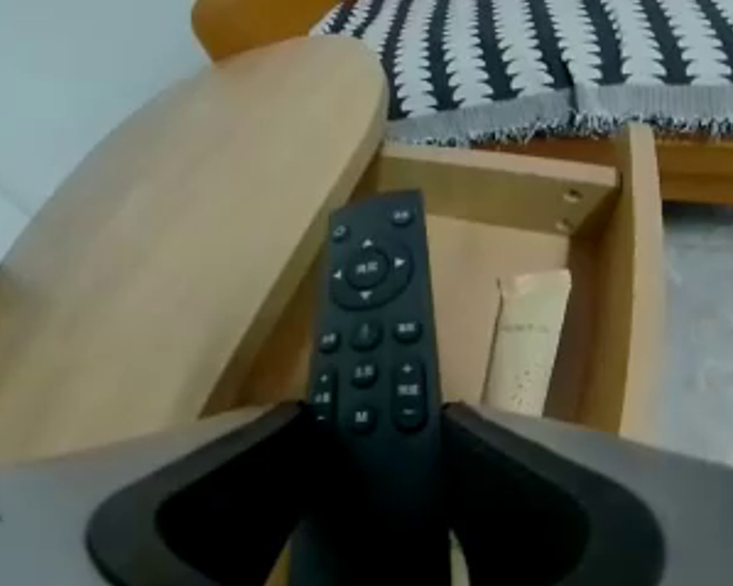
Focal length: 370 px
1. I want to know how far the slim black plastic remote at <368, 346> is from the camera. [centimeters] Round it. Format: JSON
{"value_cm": 12}
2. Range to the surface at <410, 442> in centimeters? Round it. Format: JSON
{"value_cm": 11}
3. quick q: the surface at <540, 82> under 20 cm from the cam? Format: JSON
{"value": false}
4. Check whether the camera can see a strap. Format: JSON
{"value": false}
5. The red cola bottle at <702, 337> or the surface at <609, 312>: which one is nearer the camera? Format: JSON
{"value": null}
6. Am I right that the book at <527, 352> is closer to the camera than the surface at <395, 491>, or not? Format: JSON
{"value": null}
